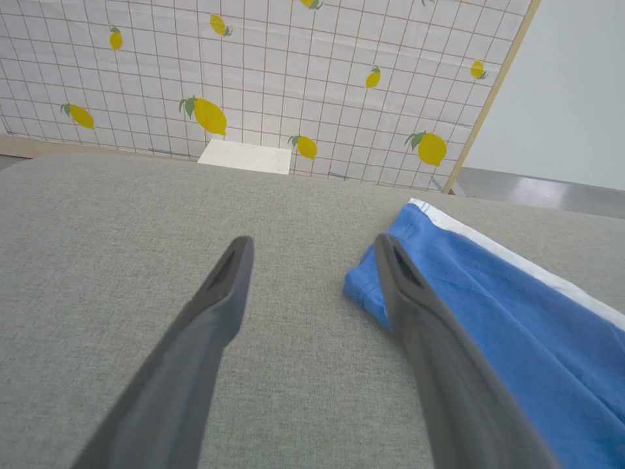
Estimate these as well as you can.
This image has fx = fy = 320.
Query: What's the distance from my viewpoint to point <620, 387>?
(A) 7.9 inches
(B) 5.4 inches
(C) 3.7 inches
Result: (A)
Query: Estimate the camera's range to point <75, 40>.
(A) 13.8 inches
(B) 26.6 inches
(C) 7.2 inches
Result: (B)
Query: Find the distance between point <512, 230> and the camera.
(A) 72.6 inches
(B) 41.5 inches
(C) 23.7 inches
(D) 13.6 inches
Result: (D)
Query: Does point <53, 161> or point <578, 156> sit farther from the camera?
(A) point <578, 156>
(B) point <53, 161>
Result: (A)
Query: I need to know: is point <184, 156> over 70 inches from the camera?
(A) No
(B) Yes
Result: (A)
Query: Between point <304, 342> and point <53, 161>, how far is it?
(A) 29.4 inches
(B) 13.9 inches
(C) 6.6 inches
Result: (B)
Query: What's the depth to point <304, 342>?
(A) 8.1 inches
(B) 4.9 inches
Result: (A)
